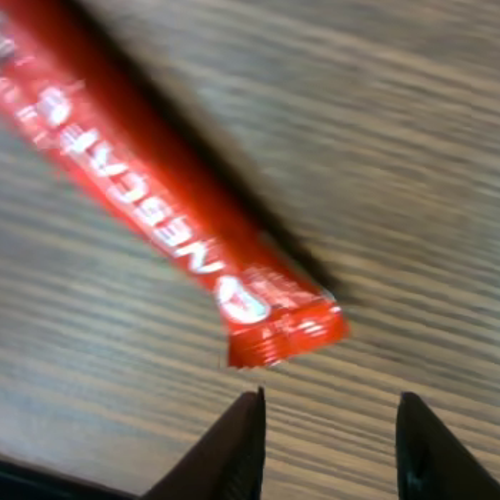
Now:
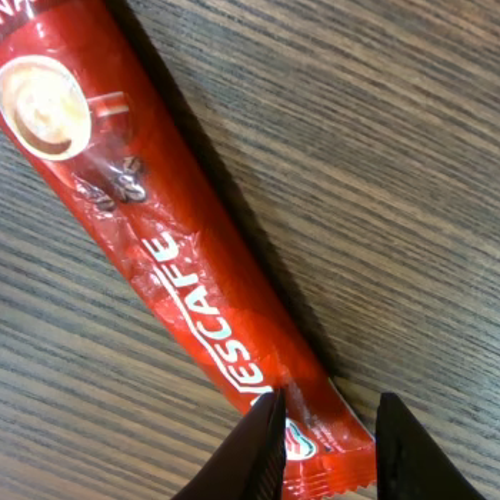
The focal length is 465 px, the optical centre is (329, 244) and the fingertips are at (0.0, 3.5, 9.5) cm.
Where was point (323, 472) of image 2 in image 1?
[281, 333]
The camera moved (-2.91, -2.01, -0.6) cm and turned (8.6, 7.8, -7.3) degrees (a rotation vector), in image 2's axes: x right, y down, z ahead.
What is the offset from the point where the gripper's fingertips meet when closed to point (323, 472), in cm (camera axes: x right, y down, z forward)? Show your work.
In image 1: (281, 333)
Lens distortion: small
Corrected for the turn = (281, 333) rotated by (-8.6, -7.8, 7.3) degrees = (196, 400)
Shift in x = 196 − 323 = -127 px
Pixels from centre = 196 − 329 = -133 px
Depth = (focal length × move right − pixels from centre × move ahead) / shift = (465 × (-2.91) − (-133) × (-0.6)) / (-127) = (-1353.15 − 79.8) / (-127) = -1432.95 / (-127) = 11.3 cm
Right of the camera = (x − centre x) × depth / focal length = (323 − 329) × 11.3 / 465 = -0.1 cm
Down from the camera = (y − centre y) × depth / focal length = (472 − 244) × 11.3 / 465 = 5.5 cm
Offset = (right, down, depth) − fingertips = (-0.1, 5.5, 11.3) − (0.0, 3.5, 9.5) = (-0.1, 2.0, 1.8) cm
Would closing now pinch that exact spot? no
